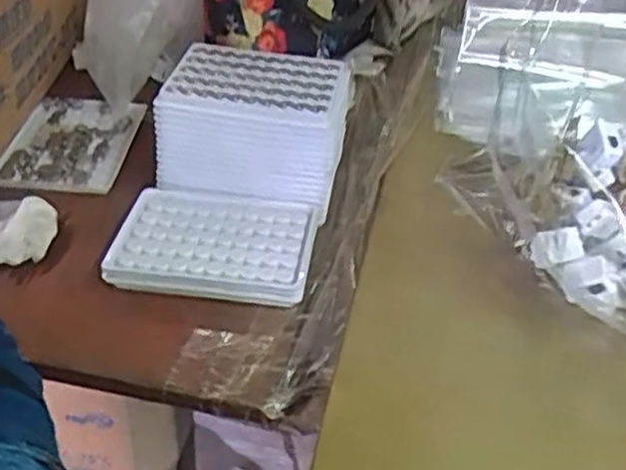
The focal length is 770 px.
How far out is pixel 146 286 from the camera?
494mm

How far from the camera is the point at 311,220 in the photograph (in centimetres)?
54.6

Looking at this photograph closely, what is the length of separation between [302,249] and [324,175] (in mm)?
58

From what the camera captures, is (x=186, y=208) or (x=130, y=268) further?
(x=186, y=208)

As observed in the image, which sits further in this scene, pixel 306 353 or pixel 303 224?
pixel 303 224

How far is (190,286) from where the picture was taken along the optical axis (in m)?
0.49

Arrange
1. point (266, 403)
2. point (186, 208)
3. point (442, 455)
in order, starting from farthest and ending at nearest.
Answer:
point (186, 208) > point (266, 403) > point (442, 455)

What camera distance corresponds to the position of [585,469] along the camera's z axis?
14.18 inches

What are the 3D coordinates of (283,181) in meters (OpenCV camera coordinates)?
(-0.021, -0.038, 0.546)

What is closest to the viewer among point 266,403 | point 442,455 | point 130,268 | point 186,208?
point 442,455

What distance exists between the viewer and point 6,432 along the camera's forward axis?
32.2 cm

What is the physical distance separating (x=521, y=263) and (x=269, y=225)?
6.93 inches

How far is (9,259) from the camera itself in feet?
1.68

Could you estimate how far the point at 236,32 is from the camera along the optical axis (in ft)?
2.06

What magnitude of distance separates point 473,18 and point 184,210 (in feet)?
1.01

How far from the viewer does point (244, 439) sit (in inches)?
44.38

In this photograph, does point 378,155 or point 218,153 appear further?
point 378,155

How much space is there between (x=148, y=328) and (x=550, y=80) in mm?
402

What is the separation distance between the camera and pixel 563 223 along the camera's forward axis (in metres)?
0.43

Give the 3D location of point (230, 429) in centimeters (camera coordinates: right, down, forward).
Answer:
(-11.9, 28.2, 111.8)

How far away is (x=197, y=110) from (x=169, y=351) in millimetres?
173

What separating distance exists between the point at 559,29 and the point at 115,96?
0.40 metres

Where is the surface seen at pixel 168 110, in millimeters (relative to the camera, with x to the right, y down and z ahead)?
(-100, -87, 538)
